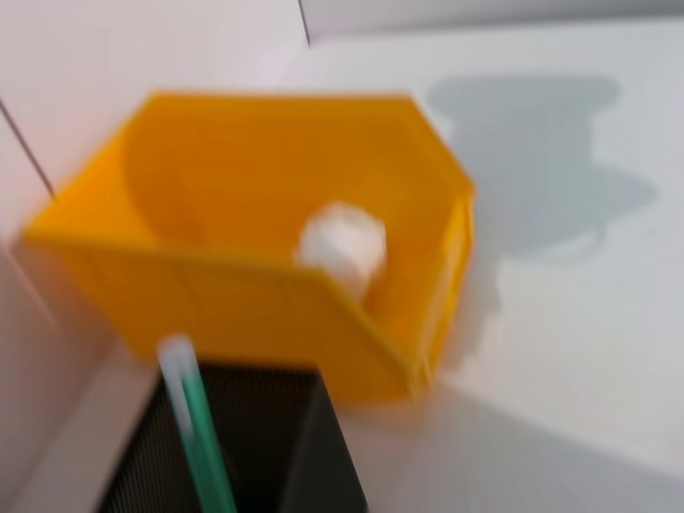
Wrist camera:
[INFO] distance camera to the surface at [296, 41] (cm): 65.8
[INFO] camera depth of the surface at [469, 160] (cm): 47.7
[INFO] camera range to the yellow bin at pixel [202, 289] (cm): 31.7
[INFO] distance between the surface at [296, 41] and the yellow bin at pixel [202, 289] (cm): 41.4
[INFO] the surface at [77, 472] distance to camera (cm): 35.9
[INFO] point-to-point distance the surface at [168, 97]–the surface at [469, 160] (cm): 21.6
